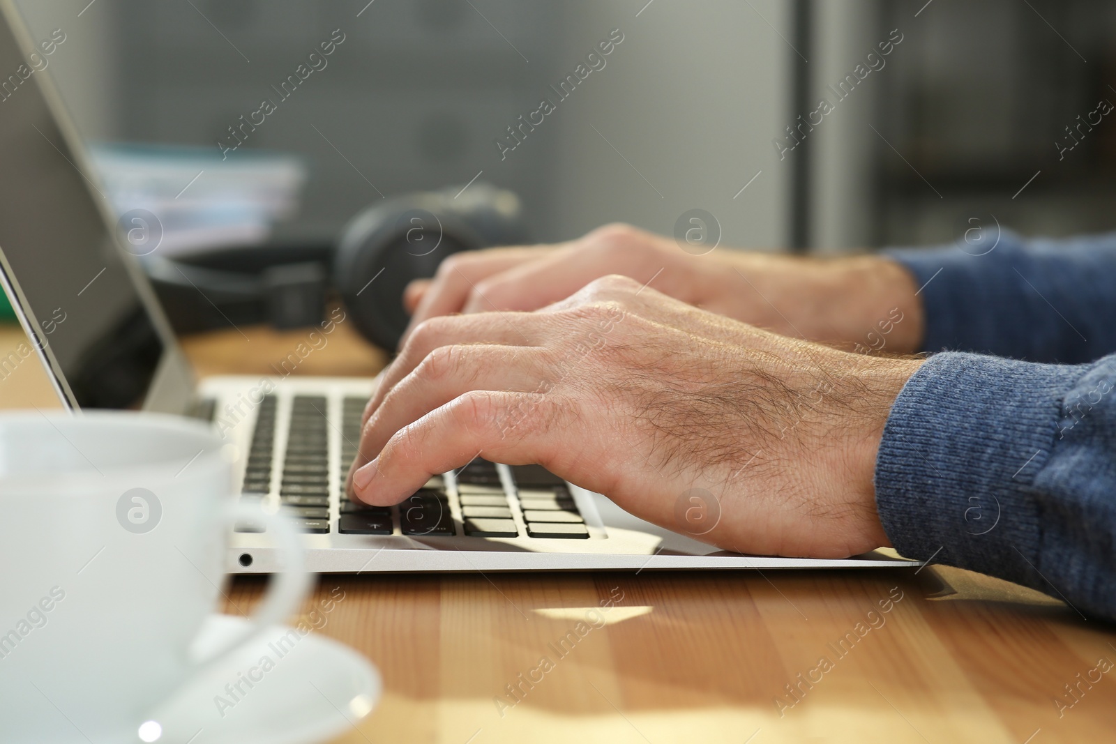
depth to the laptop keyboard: 463 mm
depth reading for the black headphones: 771 mm
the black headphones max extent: 204 mm
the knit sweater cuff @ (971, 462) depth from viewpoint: 426 mm
